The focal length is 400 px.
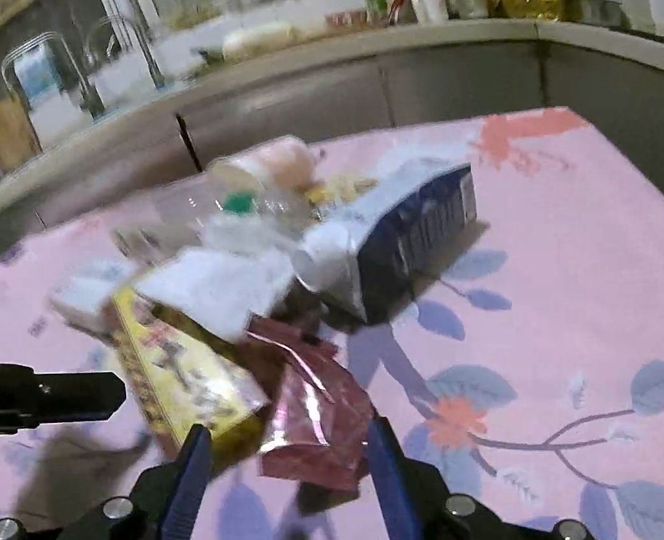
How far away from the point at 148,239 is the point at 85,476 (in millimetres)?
194

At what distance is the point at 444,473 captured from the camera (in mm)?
142

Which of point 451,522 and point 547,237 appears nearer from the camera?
point 451,522

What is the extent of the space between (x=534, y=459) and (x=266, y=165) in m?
0.28

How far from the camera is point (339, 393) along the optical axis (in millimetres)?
152

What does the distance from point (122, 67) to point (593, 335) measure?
4.290 feet

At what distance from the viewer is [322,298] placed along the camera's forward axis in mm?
218

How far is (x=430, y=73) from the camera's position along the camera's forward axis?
26.96 inches

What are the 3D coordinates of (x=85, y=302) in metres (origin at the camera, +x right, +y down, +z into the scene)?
(-0.193, 0.020, 0.269)

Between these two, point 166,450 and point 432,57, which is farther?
point 432,57

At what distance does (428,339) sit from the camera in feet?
0.65

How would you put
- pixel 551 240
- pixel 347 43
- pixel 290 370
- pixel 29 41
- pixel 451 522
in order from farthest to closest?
pixel 29 41 → pixel 347 43 → pixel 551 240 → pixel 290 370 → pixel 451 522

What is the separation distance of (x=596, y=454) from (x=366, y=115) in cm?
69.1

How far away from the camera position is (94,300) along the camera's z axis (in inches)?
10.53

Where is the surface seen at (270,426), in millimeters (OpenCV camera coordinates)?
(-23, 60, 142)

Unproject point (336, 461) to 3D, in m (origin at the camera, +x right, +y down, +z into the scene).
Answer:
(0.003, 0.070, 0.135)

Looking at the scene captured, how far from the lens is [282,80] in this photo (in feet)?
2.14

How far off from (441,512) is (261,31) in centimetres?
107.0

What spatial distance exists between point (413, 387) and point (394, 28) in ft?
2.32

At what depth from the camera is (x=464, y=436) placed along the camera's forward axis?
6.01 inches

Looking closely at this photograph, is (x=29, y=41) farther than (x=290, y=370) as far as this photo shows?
Yes

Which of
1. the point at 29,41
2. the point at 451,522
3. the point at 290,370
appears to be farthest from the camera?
the point at 29,41

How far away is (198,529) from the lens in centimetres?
14.3
